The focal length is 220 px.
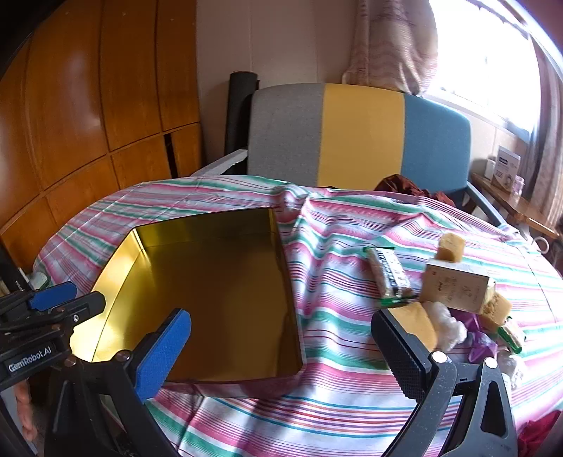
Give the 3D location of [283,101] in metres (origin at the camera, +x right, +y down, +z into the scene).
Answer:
(0.014, -0.710, 0.895)

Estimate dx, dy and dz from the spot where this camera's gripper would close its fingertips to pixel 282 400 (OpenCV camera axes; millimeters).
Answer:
(1, 113, 41)

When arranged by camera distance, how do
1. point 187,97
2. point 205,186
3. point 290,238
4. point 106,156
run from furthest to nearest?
point 187,97, point 106,156, point 205,186, point 290,238

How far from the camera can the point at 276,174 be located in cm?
105.5

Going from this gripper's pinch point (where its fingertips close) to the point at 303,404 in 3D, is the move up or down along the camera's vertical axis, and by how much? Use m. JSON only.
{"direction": "down", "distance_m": 0.111}

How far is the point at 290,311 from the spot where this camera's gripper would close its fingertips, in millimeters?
135

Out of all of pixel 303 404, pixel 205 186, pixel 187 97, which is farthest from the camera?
pixel 187 97

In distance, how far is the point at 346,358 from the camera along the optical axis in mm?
202

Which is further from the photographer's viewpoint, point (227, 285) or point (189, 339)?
point (227, 285)

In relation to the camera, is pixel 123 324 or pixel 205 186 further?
pixel 205 186

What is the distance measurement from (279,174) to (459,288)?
3.186 ft

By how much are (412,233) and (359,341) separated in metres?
0.281

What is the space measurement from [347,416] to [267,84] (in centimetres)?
143.9

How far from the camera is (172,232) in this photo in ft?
1.226

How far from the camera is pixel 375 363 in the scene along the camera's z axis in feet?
0.640

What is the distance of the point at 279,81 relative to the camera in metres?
1.005

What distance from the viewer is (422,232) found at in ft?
1.290

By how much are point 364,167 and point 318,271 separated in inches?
30.13

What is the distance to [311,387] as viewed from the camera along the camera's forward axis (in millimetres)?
172

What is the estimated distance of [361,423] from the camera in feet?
0.466

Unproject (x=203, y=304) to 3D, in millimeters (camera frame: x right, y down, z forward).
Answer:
(-104, 79, 272)

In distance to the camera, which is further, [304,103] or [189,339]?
[304,103]

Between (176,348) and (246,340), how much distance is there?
0.151 metres

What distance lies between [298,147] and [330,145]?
0.507 ft

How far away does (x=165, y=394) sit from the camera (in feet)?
0.542

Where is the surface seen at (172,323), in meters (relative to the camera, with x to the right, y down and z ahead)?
(-0.053, 0.038, 0.092)

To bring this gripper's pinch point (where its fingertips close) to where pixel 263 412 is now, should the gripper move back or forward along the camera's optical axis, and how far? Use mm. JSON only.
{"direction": "forward", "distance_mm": 33}
